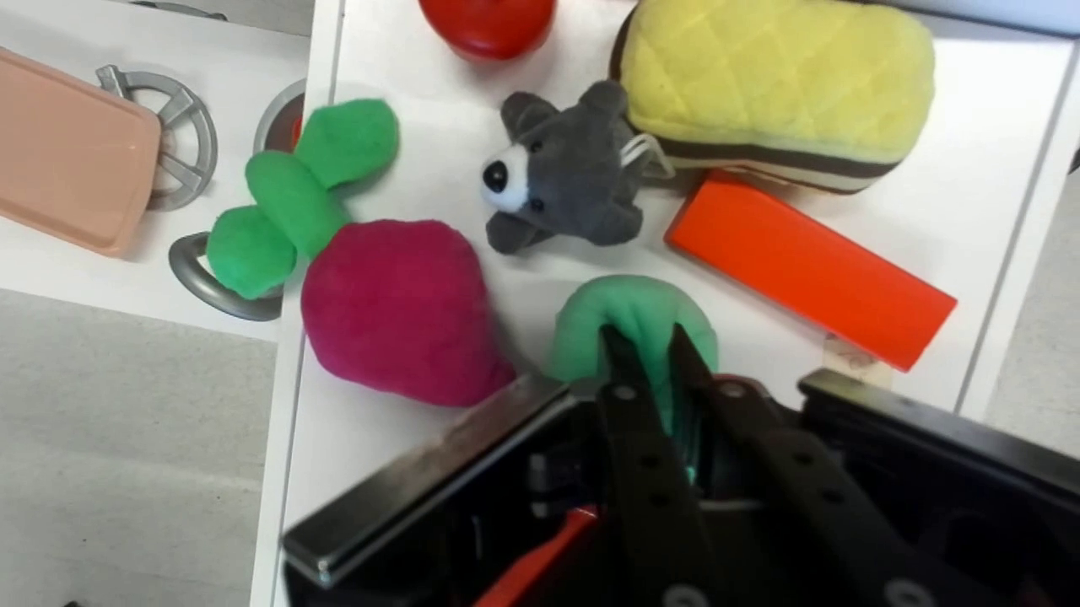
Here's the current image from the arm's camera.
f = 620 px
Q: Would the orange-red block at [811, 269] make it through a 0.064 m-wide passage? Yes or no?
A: Yes.
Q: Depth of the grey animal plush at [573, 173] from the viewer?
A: 0.167 m.
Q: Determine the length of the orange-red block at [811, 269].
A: 0.092 m.
